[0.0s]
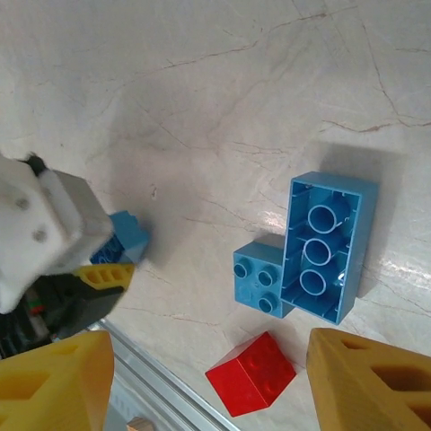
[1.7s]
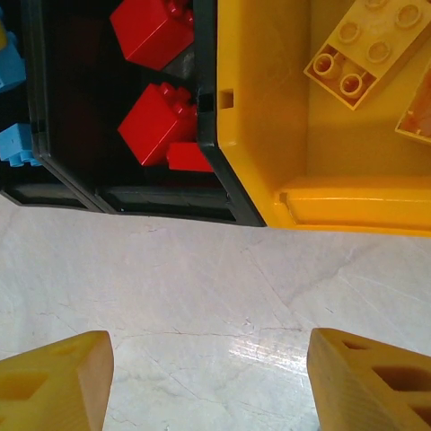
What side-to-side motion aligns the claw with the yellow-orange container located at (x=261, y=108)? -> Right: 2.2 cm
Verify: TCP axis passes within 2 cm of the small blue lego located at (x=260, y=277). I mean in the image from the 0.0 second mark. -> No
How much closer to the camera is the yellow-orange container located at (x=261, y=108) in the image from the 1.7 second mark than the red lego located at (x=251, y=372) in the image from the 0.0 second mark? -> 5.9 cm
